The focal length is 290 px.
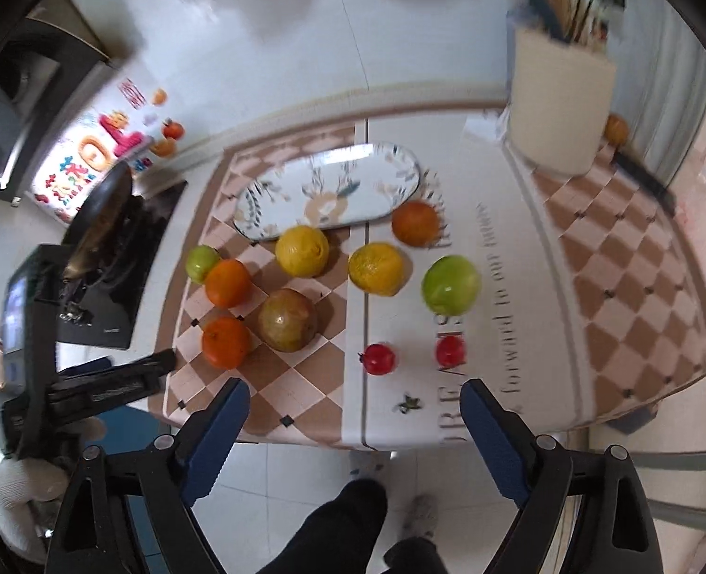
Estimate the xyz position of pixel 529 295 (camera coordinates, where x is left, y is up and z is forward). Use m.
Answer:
(-0.197, -0.008, 0.282)

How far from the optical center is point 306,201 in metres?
0.41

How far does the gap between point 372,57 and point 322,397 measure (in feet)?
1.83

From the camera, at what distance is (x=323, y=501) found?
2.861ft

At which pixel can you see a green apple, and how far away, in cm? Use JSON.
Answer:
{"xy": [451, 278], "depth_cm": 26.6}

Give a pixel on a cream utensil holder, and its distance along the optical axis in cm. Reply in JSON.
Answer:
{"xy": [560, 110], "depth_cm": 25.2}

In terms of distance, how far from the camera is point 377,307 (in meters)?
0.32

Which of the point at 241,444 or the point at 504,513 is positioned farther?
the point at 241,444

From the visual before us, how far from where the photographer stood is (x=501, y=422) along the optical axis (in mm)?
75

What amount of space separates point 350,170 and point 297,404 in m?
0.34

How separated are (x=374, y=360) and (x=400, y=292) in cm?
8.7

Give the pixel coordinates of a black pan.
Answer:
(100, 213)

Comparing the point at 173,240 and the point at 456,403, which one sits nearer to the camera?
the point at 456,403

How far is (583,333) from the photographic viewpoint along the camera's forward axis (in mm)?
245

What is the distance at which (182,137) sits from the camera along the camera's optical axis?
53.8 cm

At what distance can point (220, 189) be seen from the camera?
512 mm

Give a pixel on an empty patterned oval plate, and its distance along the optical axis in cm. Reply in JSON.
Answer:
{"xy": [328, 194], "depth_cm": 41.0}

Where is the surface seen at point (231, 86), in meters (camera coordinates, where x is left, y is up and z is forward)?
(0.245, 0.409, 0.445)

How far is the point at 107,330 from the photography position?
431 millimetres

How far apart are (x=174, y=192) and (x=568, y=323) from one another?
77.8 cm

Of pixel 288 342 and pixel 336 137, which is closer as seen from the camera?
pixel 288 342
